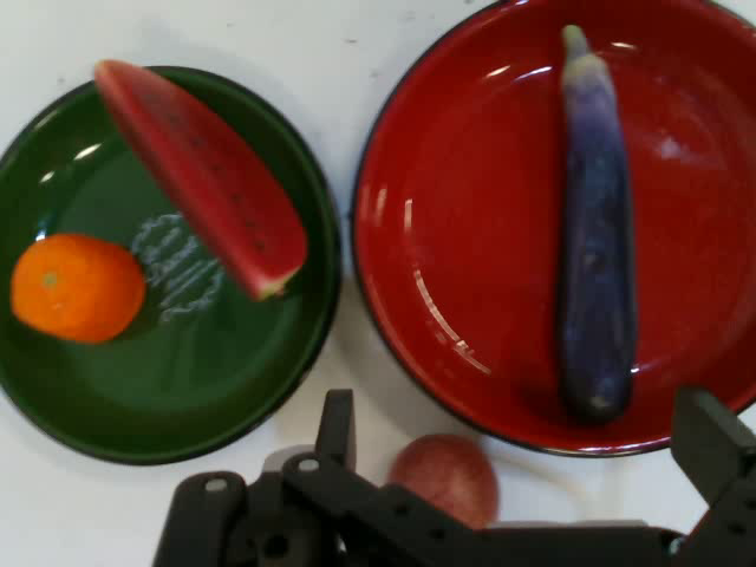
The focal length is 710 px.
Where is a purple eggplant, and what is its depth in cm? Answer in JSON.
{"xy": [593, 236], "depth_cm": 36.9}
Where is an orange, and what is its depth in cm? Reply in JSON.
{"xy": [77, 287], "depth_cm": 37.9}
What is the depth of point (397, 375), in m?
0.408
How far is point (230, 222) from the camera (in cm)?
34.4
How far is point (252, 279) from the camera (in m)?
0.343
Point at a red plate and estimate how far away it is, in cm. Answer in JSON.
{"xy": [473, 236], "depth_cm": 40.5}
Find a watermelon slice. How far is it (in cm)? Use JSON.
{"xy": [202, 177], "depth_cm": 34.5}
